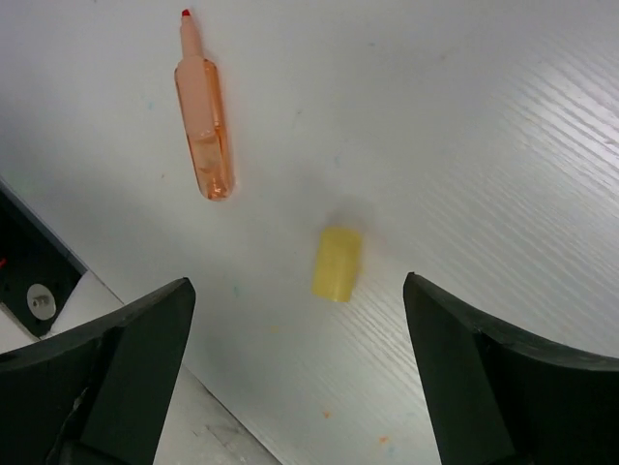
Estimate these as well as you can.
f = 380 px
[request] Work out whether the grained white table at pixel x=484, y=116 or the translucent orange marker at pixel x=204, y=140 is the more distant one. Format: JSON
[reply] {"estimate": "translucent orange marker"}
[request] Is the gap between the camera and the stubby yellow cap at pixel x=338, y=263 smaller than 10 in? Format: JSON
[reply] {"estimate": true}
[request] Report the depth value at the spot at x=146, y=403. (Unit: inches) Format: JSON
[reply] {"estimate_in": 4.2}
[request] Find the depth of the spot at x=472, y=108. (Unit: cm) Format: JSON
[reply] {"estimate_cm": 19.3}
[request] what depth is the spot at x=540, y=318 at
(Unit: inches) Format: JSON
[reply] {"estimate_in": 7.8}
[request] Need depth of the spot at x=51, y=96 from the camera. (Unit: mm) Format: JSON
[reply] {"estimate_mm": 279}
